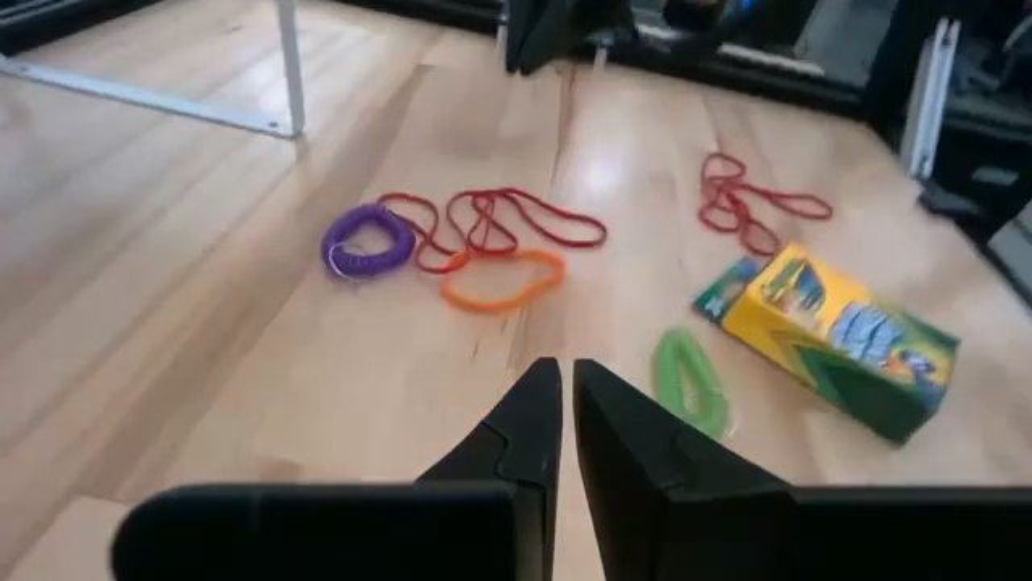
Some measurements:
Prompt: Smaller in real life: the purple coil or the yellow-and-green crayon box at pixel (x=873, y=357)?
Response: The purple coil

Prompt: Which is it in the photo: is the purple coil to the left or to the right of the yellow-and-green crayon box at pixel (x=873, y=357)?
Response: Left

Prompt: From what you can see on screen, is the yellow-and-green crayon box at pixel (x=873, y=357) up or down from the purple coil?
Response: Down

